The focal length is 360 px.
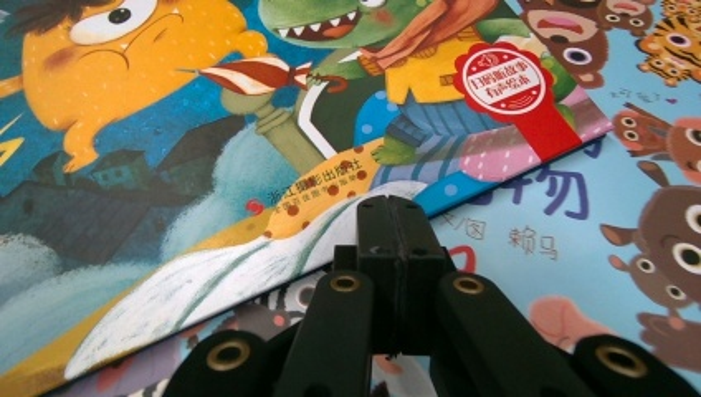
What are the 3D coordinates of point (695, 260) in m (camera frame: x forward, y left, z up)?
(0.106, -0.102, -0.018)

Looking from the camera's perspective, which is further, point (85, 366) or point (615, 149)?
point (615, 149)

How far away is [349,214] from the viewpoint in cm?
10.0

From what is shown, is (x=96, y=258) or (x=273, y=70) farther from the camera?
(x=273, y=70)

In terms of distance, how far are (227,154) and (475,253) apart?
82 mm

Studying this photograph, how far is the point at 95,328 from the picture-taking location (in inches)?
3.38

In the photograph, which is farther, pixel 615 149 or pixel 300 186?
pixel 615 149

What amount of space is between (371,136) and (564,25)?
0.407ft

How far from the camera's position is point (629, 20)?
0.166 metres

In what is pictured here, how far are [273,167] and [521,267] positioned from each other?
0.262 ft

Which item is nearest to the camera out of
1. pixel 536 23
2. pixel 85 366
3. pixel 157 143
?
pixel 85 366

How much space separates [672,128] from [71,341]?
0.201 meters

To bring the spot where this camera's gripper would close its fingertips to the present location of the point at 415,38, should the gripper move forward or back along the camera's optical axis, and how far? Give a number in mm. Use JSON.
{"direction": "forward", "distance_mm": 26}

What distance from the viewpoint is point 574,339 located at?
0.096 metres

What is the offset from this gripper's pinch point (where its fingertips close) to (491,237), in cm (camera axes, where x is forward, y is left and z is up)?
(0.0, -3.6, -0.6)

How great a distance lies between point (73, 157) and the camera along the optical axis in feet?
0.365

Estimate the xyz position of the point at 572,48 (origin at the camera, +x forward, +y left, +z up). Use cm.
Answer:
(15.8, -9.8, 6.6)

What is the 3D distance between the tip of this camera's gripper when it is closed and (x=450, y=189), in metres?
0.025

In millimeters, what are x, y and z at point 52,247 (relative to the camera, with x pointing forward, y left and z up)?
(97, 81, -13)

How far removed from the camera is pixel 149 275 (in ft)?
0.302

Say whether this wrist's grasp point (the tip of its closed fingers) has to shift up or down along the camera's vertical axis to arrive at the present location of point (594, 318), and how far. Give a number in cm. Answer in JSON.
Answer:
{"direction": "down", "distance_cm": 2.7}

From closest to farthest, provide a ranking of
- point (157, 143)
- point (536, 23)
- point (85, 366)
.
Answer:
point (85, 366) → point (157, 143) → point (536, 23)

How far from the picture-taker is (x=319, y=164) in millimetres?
107

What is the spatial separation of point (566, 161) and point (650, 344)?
6.1cm

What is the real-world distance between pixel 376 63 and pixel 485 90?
43 millimetres

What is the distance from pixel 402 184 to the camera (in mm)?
107

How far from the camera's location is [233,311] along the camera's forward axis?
0.104 meters
